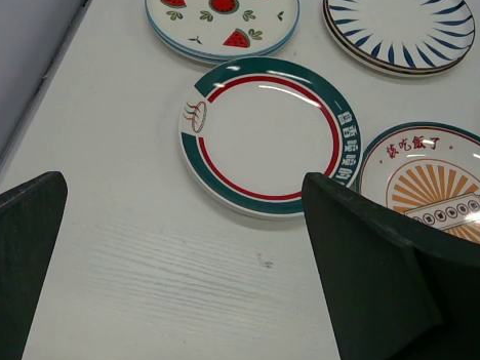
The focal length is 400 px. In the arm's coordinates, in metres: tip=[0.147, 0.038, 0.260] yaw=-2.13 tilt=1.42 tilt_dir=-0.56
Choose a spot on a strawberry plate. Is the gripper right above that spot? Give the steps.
Strawberry plate: at (220, 5)
Spot straight below the gripper: (181, 293)
Gap right in the picture ≈ 0.041 m
Gap up in the picture ≈ 0.362 m
Picture right, in the arm's axes = (cos(yaw), sin(yaw)) = (cos(-2.13), sin(-2.13)) = (-0.531, -0.848)
Picture up, in the arm's axes = (-sin(yaw), cos(yaw)) = (0.848, -0.531)
Move = gap right × picture right + gap up × picture up = 0.041 × (-0.531, -0.848) + 0.362 × (0.848, -0.531) = (0.285, -0.227) m
Target = tip + move = (0.147, 0.038) + (0.285, -0.227) = (0.432, -0.189) m
Length of the move = √(0.285² + (-0.227)²) = 0.364 m
Lined up (within 0.02 m)? 0.364 ≥ 0.02, so no
